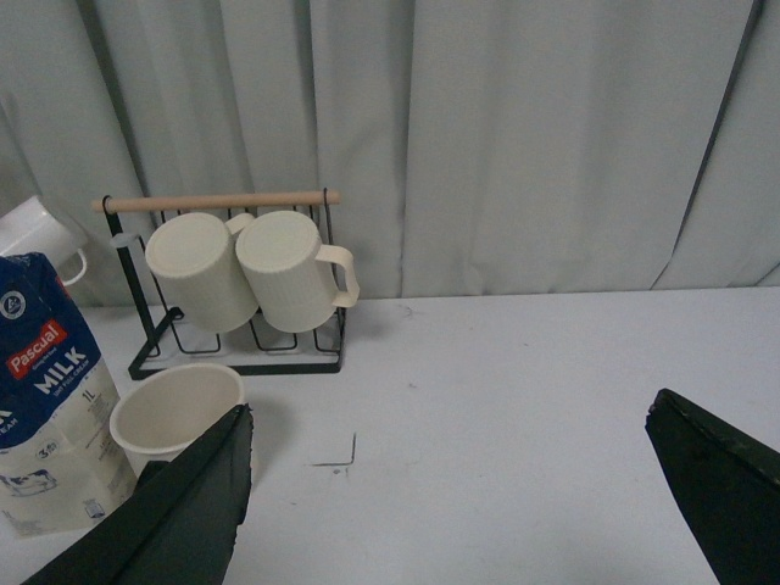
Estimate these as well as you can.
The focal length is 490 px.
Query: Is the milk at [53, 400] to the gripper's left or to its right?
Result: left
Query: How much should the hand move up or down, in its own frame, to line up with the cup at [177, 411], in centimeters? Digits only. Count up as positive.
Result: -21.3
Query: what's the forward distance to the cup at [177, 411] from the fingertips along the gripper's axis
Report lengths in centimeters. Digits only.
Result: 22.5
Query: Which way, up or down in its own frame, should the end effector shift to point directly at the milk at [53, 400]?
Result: down
